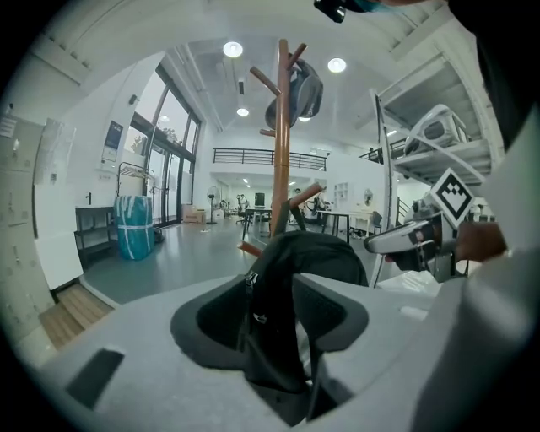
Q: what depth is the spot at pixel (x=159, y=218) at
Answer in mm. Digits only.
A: 2991
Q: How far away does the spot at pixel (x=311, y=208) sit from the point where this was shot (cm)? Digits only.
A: 512.2
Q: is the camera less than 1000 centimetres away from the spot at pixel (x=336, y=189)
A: Yes
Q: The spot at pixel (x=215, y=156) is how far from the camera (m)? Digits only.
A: 5.595
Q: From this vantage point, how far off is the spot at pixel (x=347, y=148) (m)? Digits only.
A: 5.579
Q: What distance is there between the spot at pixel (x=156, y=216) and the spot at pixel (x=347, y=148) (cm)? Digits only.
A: 834.2
